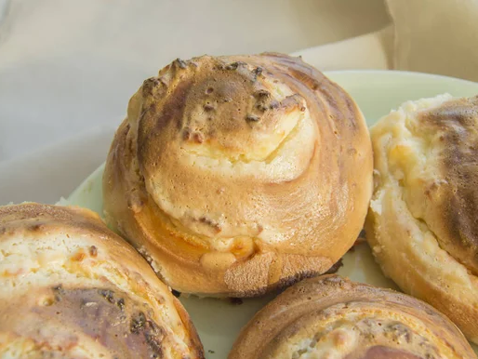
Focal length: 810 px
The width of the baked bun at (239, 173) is 8.7 centimeters.
